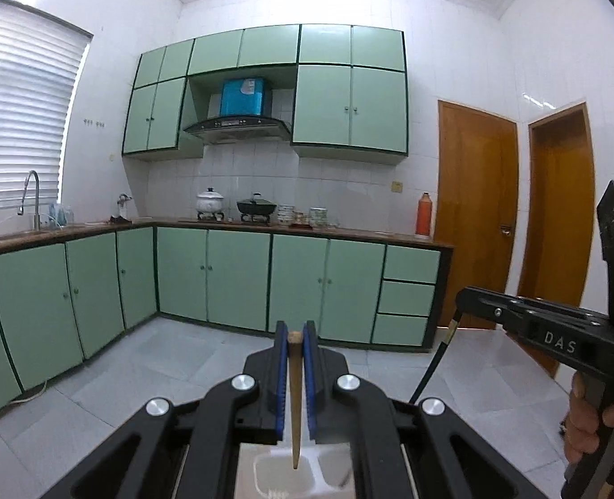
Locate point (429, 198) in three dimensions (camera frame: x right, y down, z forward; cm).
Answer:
(93.0, -39.8, 192.7)

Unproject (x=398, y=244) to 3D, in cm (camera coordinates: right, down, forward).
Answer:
(57.2, -3.8, 166.9)

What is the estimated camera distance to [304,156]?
2157 mm

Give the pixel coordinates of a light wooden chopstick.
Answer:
[295,417]

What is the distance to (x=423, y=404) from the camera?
0.065 metres

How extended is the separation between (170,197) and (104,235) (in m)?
1.163

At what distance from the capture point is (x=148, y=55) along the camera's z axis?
1.772m

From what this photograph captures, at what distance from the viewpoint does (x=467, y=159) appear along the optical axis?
2028mm

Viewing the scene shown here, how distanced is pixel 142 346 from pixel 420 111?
9.218 feet

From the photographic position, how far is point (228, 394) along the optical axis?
71 mm

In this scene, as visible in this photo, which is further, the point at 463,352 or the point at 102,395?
the point at 463,352

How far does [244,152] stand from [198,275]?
1.126 m

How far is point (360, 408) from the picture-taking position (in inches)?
2.55

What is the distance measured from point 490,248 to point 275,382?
8.650ft

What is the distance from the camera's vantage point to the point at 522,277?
1.973 metres

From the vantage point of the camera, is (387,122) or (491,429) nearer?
(491,429)

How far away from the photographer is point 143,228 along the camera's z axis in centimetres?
174.3

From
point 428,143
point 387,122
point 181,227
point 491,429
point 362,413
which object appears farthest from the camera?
point 428,143
